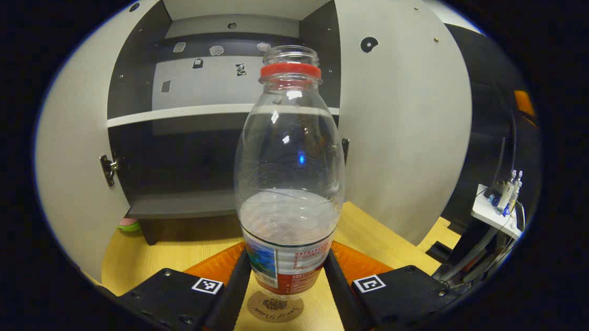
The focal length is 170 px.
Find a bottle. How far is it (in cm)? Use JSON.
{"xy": [289, 161], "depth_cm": 7.4}
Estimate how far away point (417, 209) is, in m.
0.177
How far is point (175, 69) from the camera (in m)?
0.376
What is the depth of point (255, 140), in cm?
7.9
